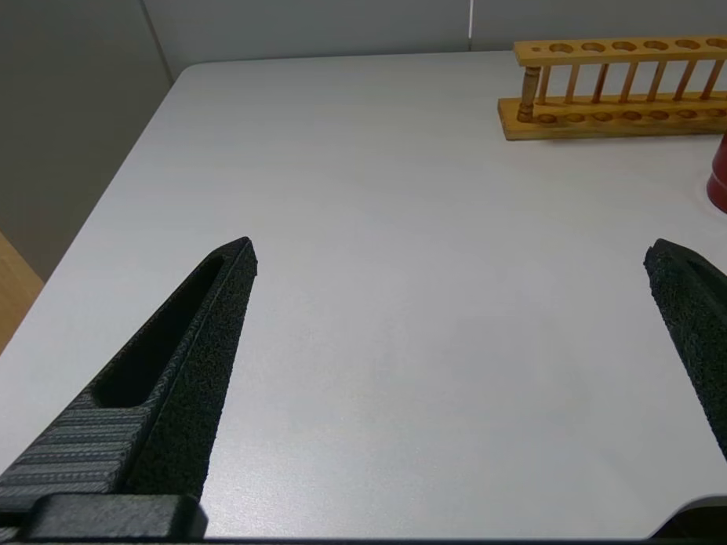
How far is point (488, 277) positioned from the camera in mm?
378

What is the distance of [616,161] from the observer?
454 millimetres

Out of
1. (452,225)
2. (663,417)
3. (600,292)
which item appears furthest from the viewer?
(452,225)

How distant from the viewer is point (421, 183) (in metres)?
0.46

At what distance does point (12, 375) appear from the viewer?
365 millimetres

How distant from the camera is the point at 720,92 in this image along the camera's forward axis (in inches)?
19.47

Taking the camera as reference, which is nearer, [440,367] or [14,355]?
[440,367]

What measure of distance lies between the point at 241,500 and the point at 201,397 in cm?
22.2

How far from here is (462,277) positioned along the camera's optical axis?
381mm

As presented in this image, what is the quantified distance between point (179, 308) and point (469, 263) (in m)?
0.31

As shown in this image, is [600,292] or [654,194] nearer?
[600,292]

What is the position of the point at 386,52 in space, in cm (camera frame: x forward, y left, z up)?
(68.3, -3.2, 29.8)

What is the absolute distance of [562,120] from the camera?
1.607ft

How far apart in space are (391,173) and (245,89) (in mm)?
247

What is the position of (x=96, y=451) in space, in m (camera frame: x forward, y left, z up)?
(0.073, 0.036, -0.025)

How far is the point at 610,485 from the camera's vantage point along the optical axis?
0.27 meters

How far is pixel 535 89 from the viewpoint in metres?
0.47

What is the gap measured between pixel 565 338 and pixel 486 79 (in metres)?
0.36

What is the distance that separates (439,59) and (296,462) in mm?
510

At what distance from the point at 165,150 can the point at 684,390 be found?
508 mm

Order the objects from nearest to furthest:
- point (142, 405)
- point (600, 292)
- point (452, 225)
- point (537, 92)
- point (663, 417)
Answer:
point (142, 405), point (663, 417), point (600, 292), point (452, 225), point (537, 92)

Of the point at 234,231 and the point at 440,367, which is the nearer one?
the point at 440,367

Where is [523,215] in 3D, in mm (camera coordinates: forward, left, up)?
(419, -137, 49)
